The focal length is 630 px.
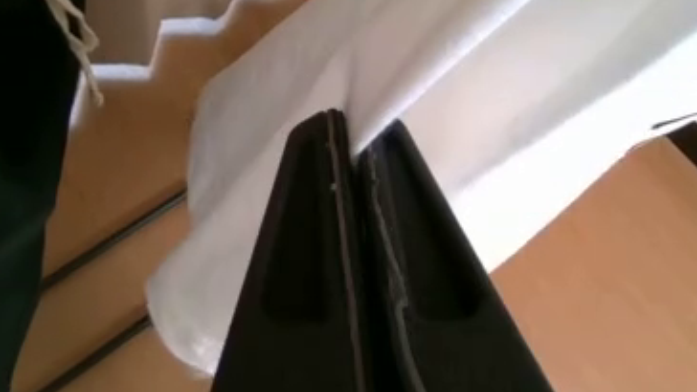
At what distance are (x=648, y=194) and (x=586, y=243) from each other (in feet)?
0.72

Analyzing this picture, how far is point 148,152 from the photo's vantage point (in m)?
1.21

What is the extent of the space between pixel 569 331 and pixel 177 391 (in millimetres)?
784

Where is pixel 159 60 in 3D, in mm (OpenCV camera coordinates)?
(-407, -293, 1288)

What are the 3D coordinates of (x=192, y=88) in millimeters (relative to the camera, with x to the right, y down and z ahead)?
(-331, -227, 1275)

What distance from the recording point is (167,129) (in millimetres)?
1237

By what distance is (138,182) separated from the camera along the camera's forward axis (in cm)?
118.1

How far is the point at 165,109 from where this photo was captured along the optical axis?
1252 mm

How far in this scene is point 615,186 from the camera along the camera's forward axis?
4.812 feet

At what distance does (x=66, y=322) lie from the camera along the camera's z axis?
3.500 ft

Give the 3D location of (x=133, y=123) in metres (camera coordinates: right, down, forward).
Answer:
(-0.440, -0.148, 1.222)

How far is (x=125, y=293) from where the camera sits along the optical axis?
43.63 inches

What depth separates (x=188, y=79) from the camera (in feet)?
4.23

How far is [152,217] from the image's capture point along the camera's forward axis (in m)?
1.17
